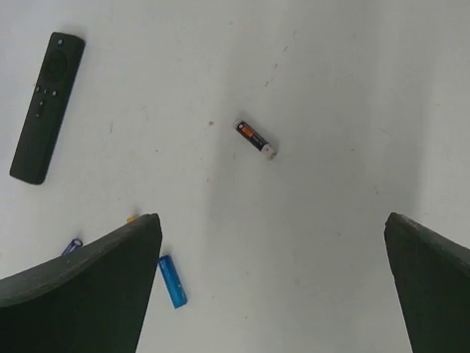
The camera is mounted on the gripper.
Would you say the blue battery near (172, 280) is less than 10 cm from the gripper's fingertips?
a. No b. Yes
a
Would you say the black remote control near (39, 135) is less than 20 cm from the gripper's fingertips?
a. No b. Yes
a
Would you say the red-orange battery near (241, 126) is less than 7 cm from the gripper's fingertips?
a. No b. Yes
a
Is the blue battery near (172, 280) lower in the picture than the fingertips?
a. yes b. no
a
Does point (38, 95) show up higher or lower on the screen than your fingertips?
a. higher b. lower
a
